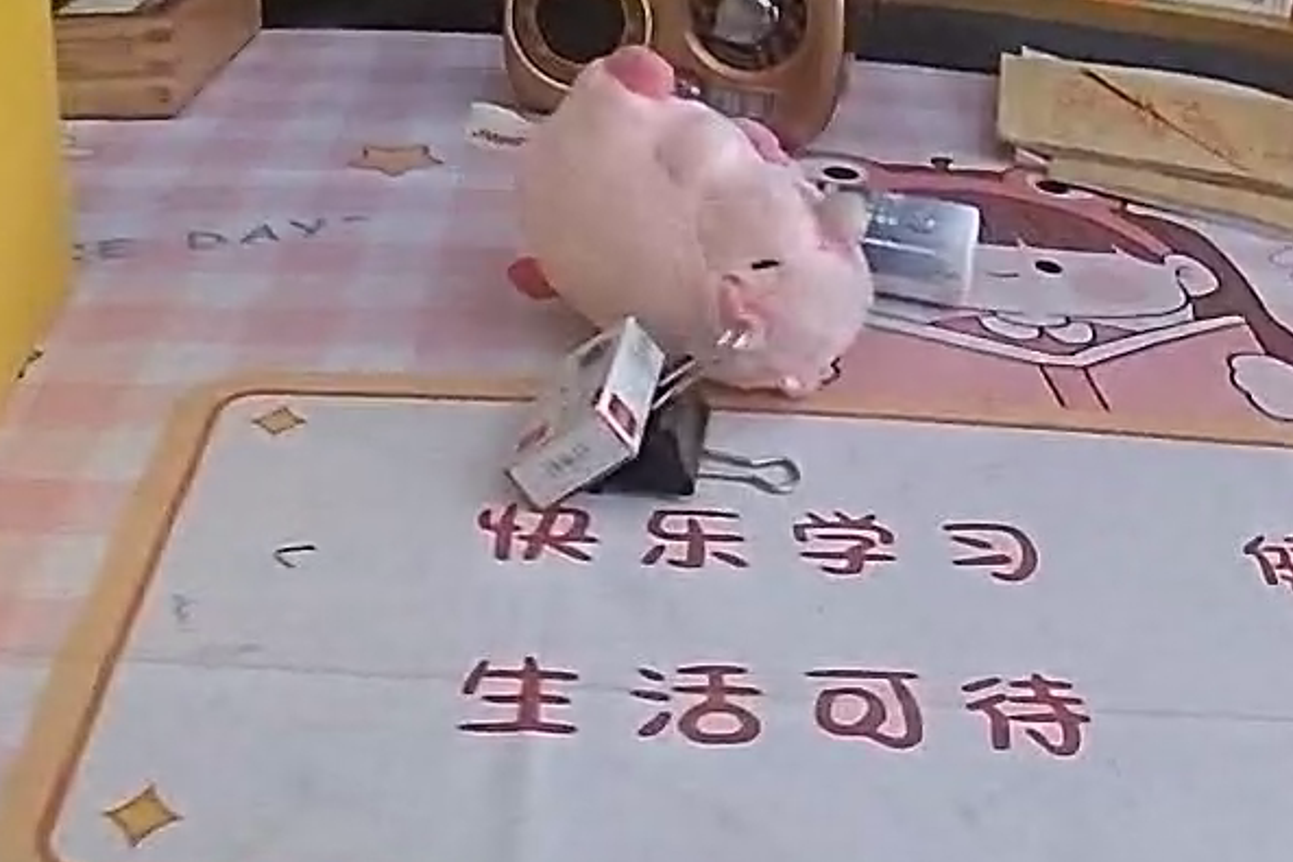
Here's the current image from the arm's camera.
What is the longest dimension of the pink plush pig? Estimated 10.6 cm.
How far does the camera sit from the pink plush pig? It's 42.6 cm away.
